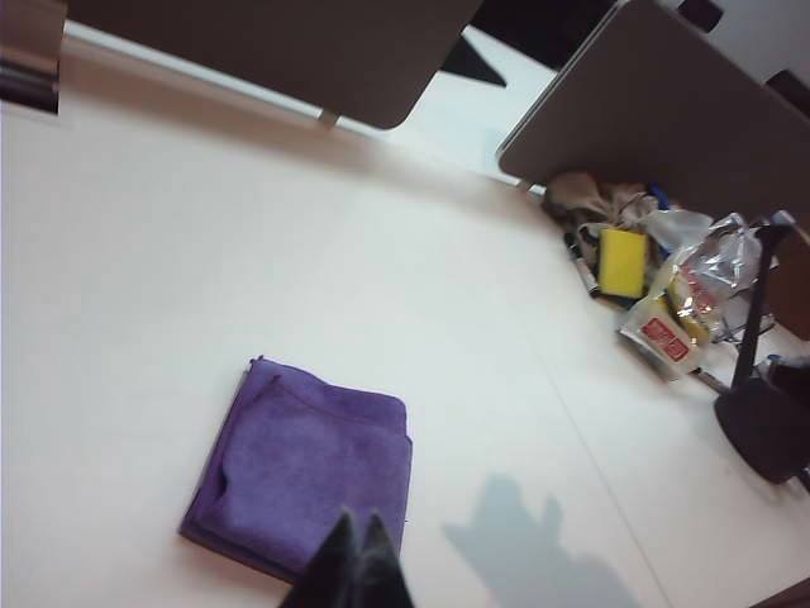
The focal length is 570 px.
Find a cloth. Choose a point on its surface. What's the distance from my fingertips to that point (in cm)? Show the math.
Where the fingertips would meet: at (359, 536), depth ≈ 9.5 cm
Cloth: at (304, 462), depth ≈ 42.4 cm
Forward = object depth − fingertip depth = 42.4 − 9.5 = 32.9 cm
Right of the fingertips ≈ -7.3 cm
Down from the fingertips ≈ 7.8 cm
Distance = √(forward² + right² + down²) = √(32.9² + (-7.3)² + 7.8²) = 34.6 cm
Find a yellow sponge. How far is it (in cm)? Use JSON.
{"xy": [622, 259], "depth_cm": 92.0}
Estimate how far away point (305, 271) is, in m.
0.575
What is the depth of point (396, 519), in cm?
42.9
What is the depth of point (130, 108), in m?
0.586
